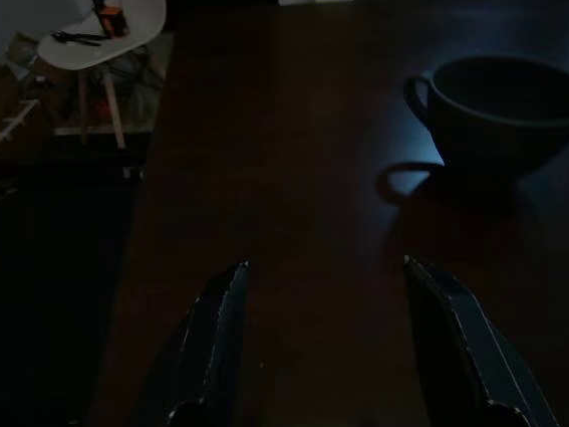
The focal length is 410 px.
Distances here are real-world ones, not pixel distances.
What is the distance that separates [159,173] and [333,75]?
0.642 ft

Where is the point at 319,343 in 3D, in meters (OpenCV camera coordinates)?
(0.016, 0.058, 0.182)

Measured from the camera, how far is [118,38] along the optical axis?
1294 millimetres

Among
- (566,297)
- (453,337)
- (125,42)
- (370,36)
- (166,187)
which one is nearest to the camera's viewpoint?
(453,337)

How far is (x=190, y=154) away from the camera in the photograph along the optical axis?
0.300m

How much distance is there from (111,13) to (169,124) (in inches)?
46.84

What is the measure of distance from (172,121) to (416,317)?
0.288m

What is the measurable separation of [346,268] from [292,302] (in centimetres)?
3.5

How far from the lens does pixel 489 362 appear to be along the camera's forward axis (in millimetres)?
69

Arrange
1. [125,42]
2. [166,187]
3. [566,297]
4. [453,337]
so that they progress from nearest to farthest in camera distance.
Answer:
1. [453,337]
2. [566,297]
3. [166,187]
4. [125,42]

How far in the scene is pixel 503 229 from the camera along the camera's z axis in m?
0.226

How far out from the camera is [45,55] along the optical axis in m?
1.236

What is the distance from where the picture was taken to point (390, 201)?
0.250 meters

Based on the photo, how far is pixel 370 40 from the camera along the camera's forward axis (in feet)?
1.472

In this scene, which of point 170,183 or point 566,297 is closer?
point 566,297

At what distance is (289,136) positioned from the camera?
0.310m

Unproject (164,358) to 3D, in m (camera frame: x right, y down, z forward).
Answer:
(-0.022, 0.026, 0.074)

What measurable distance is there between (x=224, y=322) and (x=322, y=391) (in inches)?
4.00

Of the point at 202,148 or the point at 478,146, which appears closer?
the point at 478,146

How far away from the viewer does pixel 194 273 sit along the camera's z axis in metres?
0.217

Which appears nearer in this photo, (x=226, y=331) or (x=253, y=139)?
(x=226, y=331)

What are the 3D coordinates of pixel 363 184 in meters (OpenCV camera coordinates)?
(0.051, -0.019, 0.264)
